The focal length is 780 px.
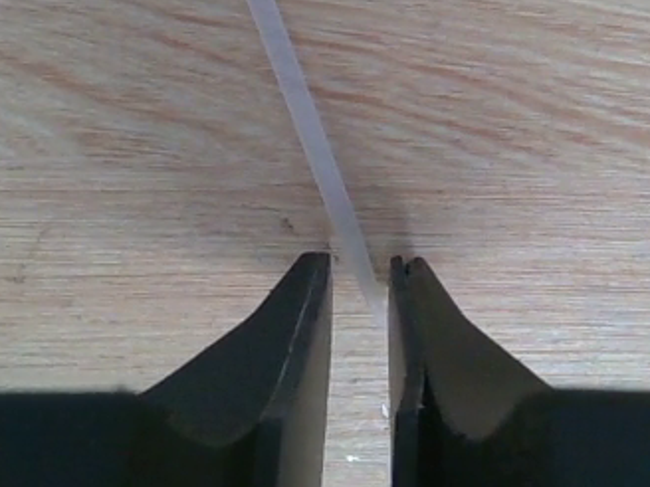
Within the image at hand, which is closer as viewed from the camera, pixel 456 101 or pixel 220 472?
pixel 220 472

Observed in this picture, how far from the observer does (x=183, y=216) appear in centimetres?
15.2

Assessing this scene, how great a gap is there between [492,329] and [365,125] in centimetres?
5.0

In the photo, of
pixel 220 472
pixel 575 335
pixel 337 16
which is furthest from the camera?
pixel 575 335

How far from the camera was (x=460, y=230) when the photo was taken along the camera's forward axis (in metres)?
0.149

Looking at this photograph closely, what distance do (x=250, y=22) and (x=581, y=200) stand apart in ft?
0.230

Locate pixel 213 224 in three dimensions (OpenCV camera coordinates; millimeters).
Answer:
(-22, -4, 152)

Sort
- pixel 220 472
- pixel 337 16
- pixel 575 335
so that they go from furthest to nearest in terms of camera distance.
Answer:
pixel 575 335 → pixel 337 16 → pixel 220 472

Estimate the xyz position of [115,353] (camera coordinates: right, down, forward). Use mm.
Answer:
(-44, 23, 165)

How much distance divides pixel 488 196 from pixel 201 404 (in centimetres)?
8.5

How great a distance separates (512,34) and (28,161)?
94 millimetres

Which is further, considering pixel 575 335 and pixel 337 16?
pixel 575 335

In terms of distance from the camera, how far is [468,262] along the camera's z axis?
15.2 cm

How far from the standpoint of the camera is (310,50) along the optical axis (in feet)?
0.451

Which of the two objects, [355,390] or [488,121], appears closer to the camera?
[488,121]

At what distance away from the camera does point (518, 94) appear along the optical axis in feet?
0.452

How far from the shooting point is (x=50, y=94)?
14.4 centimetres

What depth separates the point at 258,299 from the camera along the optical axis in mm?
158

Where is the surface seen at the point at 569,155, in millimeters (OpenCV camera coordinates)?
(46, -17, 141)

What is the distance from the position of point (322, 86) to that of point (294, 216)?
26 mm

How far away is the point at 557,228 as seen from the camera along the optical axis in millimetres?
147

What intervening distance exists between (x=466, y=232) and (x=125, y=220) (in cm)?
6.7

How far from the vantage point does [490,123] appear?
0.460 feet
